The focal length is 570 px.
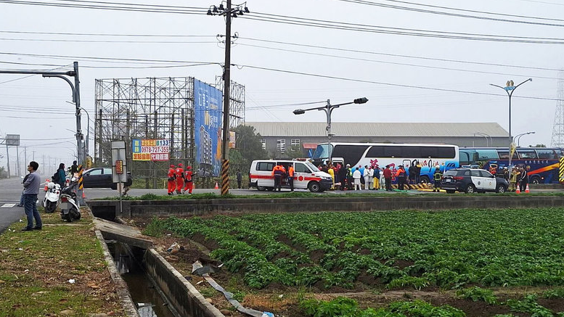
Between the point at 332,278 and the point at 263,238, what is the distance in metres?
4.76

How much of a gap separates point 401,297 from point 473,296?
1233 millimetres

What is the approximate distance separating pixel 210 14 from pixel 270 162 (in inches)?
438

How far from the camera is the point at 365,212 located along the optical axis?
81.6 ft

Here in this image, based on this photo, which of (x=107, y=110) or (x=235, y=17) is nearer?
(x=235, y=17)

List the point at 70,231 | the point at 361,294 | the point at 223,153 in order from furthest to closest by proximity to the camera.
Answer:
the point at 223,153 → the point at 70,231 → the point at 361,294

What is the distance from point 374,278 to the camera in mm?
9982

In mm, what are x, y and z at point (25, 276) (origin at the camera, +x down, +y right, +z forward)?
(1858, -4060, 9056)

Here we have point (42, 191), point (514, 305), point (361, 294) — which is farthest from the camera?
point (42, 191)

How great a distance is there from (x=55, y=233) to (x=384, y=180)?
104 feet

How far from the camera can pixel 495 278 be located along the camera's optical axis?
30.5 feet

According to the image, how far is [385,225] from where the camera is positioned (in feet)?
56.6

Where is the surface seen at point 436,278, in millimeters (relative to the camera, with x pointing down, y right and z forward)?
(2005, 2588, 9591)

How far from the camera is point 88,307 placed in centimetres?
747

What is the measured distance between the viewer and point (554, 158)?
51.9m

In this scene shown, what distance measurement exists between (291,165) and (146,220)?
13.6 metres

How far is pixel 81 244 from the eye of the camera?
41.8 ft

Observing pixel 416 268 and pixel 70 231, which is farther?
pixel 70 231

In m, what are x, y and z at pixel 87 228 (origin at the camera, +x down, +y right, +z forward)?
(1.96, -5.41, 15.93)

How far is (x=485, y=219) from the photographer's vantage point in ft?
67.3

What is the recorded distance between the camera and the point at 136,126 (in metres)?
47.8

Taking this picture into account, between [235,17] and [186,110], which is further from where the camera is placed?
[186,110]

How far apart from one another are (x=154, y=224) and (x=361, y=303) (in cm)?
1287
